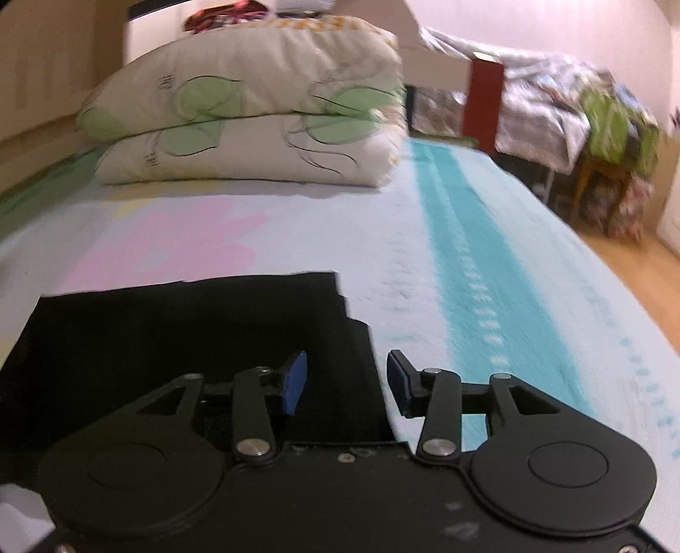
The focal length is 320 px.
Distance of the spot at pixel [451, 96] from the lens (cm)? 101 cm
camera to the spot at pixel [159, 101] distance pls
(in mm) 387 mm
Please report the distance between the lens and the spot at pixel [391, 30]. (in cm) 66 cm
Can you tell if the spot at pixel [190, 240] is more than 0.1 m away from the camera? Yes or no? Yes
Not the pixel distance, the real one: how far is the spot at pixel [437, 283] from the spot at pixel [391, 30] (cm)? 79 cm
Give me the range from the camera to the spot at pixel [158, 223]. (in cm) 35 cm
